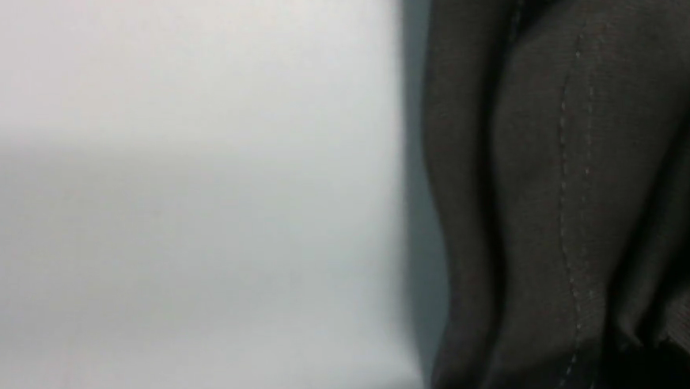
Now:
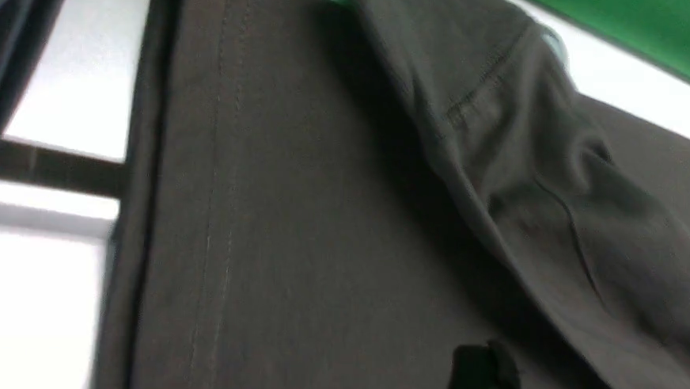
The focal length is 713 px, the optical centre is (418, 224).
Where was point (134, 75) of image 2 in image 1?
out of view
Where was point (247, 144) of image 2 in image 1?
out of view
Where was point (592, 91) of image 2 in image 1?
out of view
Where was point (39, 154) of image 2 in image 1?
out of view
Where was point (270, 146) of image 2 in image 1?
out of view
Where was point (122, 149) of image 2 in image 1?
out of view
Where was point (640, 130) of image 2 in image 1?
out of view
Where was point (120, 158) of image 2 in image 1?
out of view
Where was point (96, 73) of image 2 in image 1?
out of view
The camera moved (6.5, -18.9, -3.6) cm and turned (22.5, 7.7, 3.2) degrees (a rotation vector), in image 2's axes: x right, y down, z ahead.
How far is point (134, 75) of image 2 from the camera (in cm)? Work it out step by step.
Same point in image 1: out of view, so can't triangulate
Estimated depth: about 19.8 cm
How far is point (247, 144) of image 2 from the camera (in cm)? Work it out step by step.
Same point in image 1: out of view, so can't triangulate
Estimated depth: about 21.3 cm
